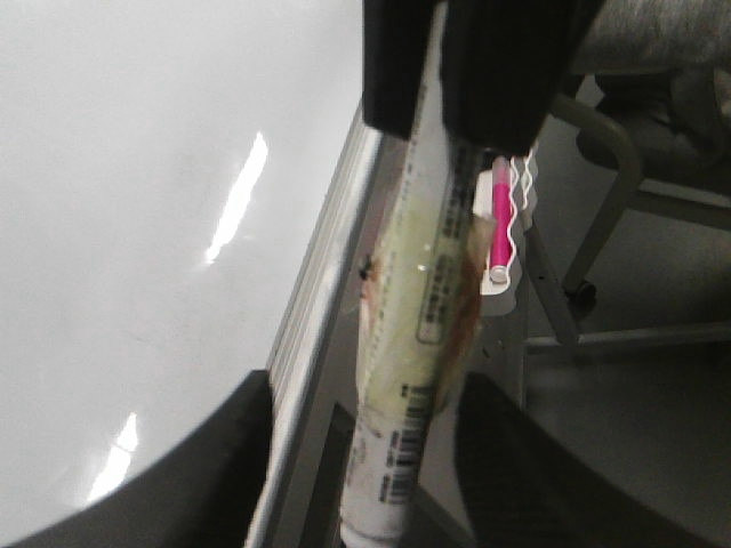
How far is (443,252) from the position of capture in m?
0.106

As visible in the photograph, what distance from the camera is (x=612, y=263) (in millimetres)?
1182

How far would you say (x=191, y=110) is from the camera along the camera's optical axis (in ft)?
0.929

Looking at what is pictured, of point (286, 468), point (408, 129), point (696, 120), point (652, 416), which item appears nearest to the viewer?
point (408, 129)

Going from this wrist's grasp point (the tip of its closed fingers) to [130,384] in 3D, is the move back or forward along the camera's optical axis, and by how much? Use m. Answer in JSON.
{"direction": "forward", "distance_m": 0.089}

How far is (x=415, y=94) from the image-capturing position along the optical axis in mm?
111

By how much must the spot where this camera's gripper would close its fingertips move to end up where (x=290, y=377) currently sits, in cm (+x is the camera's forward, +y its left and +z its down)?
(11.4, 3.0, 1.9)

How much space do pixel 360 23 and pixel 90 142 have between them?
21.5cm

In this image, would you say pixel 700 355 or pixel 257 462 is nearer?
pixel 257 462

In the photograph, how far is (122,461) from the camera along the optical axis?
192 millimetres

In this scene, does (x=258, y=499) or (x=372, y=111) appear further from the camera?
(x=372, y=111)

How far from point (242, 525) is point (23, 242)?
0.578ft

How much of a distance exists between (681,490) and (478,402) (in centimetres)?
93.9

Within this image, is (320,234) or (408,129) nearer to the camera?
(408,129)

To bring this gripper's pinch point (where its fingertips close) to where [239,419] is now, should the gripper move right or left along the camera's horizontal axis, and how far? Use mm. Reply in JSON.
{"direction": "left", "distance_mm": 20}

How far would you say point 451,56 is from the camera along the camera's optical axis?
0.315 feet

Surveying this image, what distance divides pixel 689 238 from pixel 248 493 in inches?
49.59

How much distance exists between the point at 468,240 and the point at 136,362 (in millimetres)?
151

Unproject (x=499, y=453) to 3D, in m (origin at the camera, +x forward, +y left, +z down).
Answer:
(0.084, -0.020, 0.030)

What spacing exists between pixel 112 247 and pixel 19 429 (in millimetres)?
75

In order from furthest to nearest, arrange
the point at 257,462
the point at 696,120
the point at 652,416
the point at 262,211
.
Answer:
the point at 652,416 > the point at 696,120 > the point at 262,211 > the point at 257,462

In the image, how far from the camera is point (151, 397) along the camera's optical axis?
20.6 centimetres

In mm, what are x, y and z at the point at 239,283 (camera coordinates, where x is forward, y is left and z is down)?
(245, 55, 14)

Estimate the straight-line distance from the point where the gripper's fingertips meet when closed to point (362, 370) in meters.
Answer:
0.008

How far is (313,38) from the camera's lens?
0.359m

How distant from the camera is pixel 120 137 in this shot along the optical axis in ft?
0.841

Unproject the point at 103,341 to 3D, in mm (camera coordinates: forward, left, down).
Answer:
(208, 96, 33)
